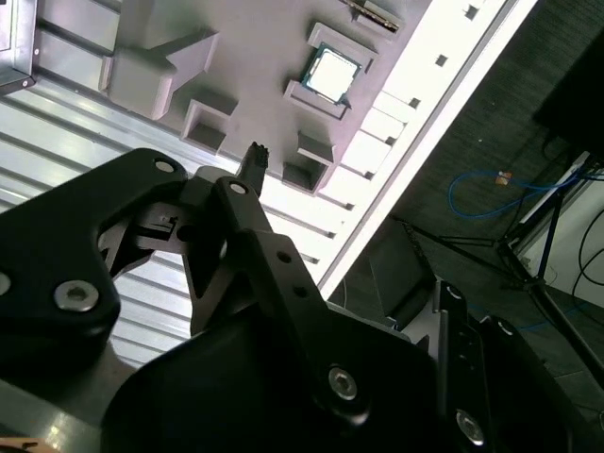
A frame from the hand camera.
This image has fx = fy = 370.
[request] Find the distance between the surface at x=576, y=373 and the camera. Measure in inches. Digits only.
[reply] 73.8
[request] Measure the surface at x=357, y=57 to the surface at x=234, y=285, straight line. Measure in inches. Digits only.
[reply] 10.4
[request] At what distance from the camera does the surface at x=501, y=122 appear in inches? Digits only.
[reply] 47.2
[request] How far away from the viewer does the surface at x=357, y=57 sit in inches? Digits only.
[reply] 11.9
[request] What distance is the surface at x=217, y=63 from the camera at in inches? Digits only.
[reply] 12.4
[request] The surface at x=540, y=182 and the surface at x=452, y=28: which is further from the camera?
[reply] surface at x=540, y=182
